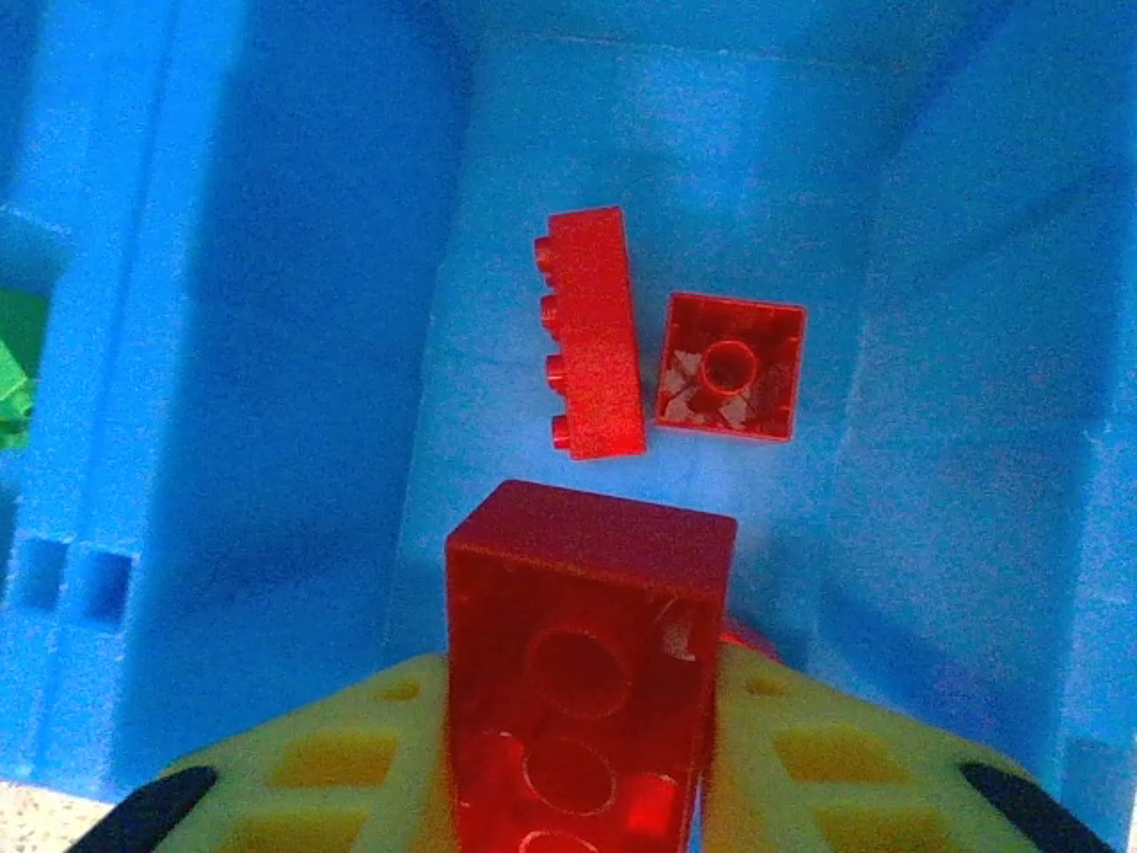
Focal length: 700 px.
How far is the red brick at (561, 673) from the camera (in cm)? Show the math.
Physical size ≈ 3.2 cm
Endpoints: (447, 662), (714, 689)
Apparent size = √((714 - 447)² + (689 - 662)²) = 268 px
Depth = focal length · physical size / apparent size = 700 · 3.2 / 268 = 8.4 cm
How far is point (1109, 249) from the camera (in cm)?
10.0
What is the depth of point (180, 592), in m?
0.113
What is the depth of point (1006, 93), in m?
0.139
